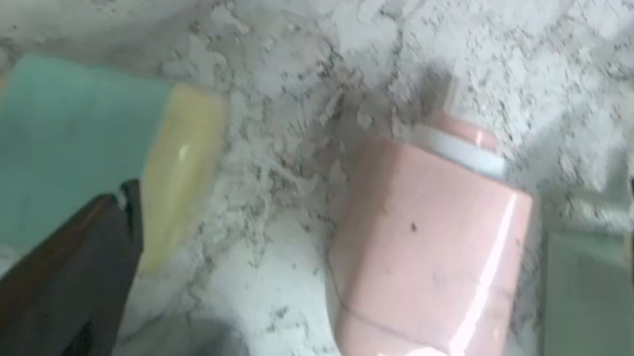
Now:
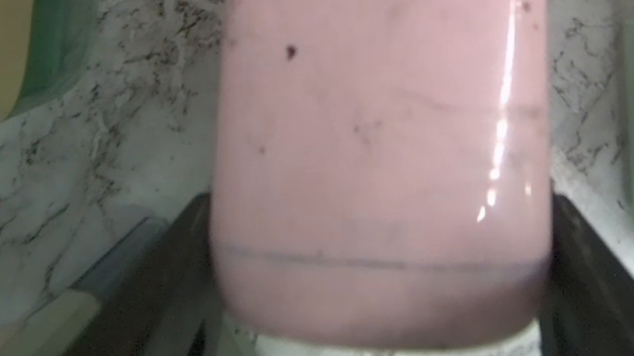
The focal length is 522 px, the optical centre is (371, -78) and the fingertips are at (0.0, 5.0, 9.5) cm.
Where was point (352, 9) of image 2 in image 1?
[444, 216]
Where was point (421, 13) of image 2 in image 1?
[473, 229]
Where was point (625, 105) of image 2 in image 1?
[545, 290]
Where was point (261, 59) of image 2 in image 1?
[398, 226]
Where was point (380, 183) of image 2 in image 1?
[438, 307]
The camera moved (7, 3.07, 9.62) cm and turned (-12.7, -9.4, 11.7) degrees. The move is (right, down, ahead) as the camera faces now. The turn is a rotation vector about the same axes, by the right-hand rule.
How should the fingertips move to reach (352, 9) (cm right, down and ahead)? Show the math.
Match in image 1: (444, 216)
Lens distortion: small
With the camera's turn undone = (444, 216) rotated by (12.7, 9.4, -11.7) degrees = (568, 60)
Disparity in x = 568 - 352 = 216 px
Pixels from centre = 568 - 371 = 197 px
Depth = (focal length * move right - pixels from centre * move ahead) / disparity = (522 * 7 - 197 * 9.62) / 216 = (3654 - 1895.14) / 216 = 1758.86 / 216 = 8.1 cm
Right of the camera = (x - centre x) * depth / focal length = (352 - 371) * 8.1 / 522 = -0.3 cm
Down from the camera = (y - centre y) * depth / focal length = (9 - (-78)) * 8.1 / 522 = 1.3 cm
From the fingertips = (right, down, depth) - fingertips = (-0.3, 1.3, 8.1) - (0.0, 5.0, 9.5) = (-0.3, -3.7, -1.4) cm
Would closing now pinch that exact spot? no
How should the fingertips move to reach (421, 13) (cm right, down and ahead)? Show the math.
Match in image 1: (473, 229)
Lens distortion: small
With the camera's turn undone = (473, 229) rotated by (12.7, 9.4, -11.7) degrees = (599, 68)
Disparity in x = 599 - 421 = 178 px
Pixels from centre = 599 - 371 = 228 px
Depth = (focal length * move right - pixels from centre * move ahead) / disparity = (522 * 7 - 228 * 9.62) / 178 = (3654 - 2193.36) / 178 = 1460.64 / 178 = 8.2 cm
Right of the camera = (x - centre x) * depth / focal length = (421 - 371) * 8.2 / 522 = 0.8 cm
Down from the camera = (y - centre y) * depth / focal length = (13 - (-78)) * 8.2 / 522 = 1.4 cm
From the fingertips = (right, down, depth) - fingertips = (0.8, 1.4, 8.2) - (0.0, 5.0, 9.5) = (0.8, -3.6, -1.3) cm
Would closing now pinch that exact spot? no
